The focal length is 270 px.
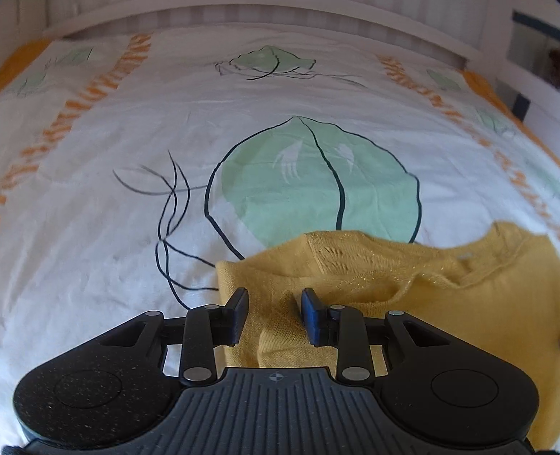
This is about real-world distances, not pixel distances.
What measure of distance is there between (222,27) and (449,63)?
995 mm

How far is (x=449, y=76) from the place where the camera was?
783 millimetres

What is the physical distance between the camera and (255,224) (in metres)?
0.234

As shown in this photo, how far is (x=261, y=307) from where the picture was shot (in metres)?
0.167

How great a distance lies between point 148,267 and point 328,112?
0.367 metres

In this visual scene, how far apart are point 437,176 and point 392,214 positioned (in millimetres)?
127

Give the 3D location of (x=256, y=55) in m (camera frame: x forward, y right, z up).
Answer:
(0.651, -0.065, 0.491)

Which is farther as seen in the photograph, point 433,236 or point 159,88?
point 159,88

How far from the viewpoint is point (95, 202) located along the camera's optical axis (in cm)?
22.9

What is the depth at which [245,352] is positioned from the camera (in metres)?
0.143

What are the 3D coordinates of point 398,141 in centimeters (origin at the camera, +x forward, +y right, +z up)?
(37.0, 18.3, 13.3)

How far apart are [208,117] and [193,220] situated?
0.710ft

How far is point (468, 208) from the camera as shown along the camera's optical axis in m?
0.275

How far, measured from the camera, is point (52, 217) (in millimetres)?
203

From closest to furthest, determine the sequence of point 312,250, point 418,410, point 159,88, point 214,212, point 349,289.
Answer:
point 418,410 < point 349,289 < point 312,250 < point 214,212 < point 159,88

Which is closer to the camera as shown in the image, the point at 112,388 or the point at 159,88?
the point at 112,388

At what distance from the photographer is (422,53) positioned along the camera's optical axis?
2.829 feet
